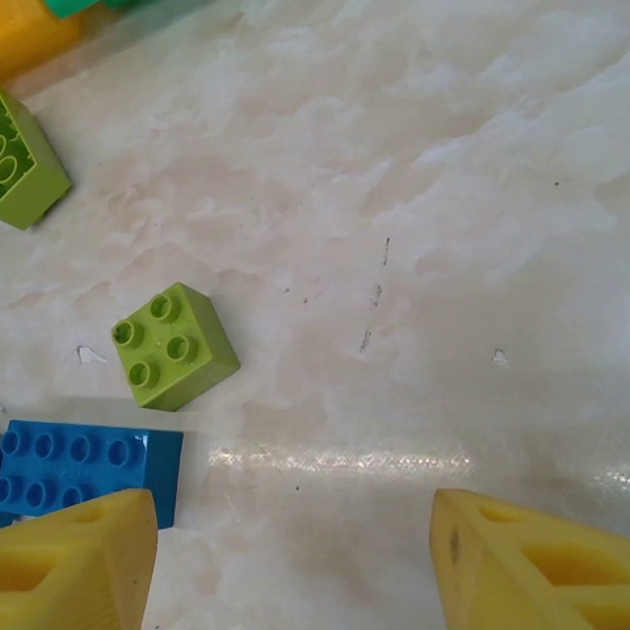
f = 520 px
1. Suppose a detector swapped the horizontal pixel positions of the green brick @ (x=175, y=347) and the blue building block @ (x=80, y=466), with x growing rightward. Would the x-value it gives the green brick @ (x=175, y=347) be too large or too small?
Too small
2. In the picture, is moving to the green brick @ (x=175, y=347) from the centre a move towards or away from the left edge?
Towards
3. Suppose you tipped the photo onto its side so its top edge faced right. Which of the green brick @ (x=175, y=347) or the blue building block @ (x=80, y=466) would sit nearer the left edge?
The blue building block
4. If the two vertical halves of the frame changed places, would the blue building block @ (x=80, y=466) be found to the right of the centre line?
Yes
